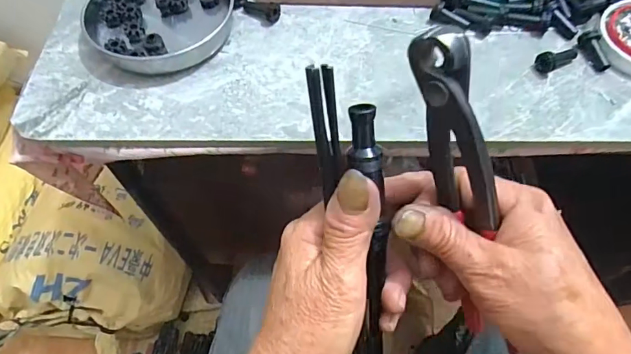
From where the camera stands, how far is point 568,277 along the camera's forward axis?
0.199 meters

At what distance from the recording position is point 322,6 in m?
0.454

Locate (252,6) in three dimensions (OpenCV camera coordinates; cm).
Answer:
(-6.5, -17.4, 45.6)

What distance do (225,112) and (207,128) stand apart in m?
0.023

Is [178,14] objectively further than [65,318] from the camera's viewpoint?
No

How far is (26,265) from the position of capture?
2.888ft

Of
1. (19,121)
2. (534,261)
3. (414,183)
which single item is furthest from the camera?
(19,121)

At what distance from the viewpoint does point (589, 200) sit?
0.883 meters

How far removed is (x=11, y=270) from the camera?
34.87 inches

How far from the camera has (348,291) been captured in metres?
0.208

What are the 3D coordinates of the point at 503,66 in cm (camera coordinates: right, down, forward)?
(17.4, -10.2, 41.4)

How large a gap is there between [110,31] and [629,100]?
0.489 metres

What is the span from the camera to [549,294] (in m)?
0.197

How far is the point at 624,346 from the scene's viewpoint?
0.196 meters

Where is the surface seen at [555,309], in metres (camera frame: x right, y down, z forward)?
(0.105, 0.058, 0.196)

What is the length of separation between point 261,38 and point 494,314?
333mm

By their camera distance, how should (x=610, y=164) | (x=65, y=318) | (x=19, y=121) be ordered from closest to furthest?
(x=19, y=121), (x=610, y=164), (x=65, y=318)

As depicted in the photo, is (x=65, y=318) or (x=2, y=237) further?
(x=2, y=237)

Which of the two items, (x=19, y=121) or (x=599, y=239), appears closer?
(x=19, y=121)

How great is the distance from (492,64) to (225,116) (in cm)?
25.0

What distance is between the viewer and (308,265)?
0.218 metres

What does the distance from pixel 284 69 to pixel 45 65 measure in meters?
0.231

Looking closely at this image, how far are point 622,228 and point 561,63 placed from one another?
0.579 meters
